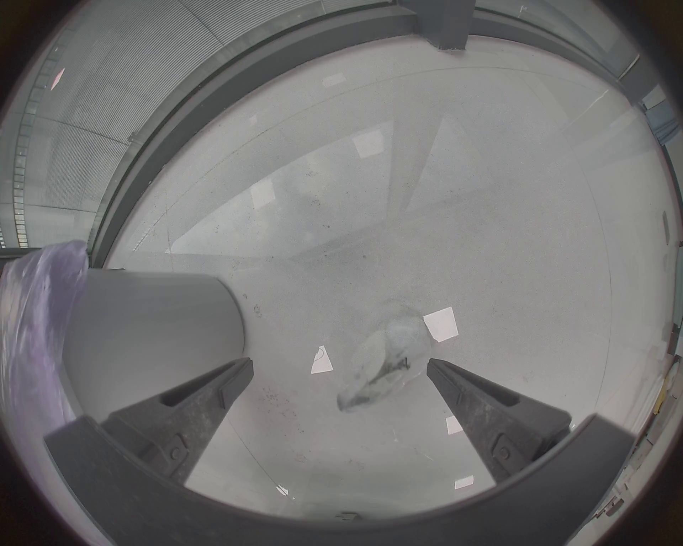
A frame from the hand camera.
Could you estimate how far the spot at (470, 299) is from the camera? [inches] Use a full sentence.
The z-distance from the camera to the spot at (470, 299) is 7.1 in.
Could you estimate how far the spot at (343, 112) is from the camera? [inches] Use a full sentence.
The z-distance from the camera to the spot at (343, 112) is 8.2 in.
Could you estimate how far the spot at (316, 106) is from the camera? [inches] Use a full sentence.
The z-distance from the camera to the spot at (316, 106) is 8.5 in.
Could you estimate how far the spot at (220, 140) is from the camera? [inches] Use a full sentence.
The z-distance from the camera to the spot at (220, 140) is 10.1 in.
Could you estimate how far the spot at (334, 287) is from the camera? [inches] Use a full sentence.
The z-distance from the camera to the spot at (334, 287) is 8.5 in.
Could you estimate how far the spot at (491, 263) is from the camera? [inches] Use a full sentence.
The z-distance from the camera to the spot at (491, 263) is 6.9 in.
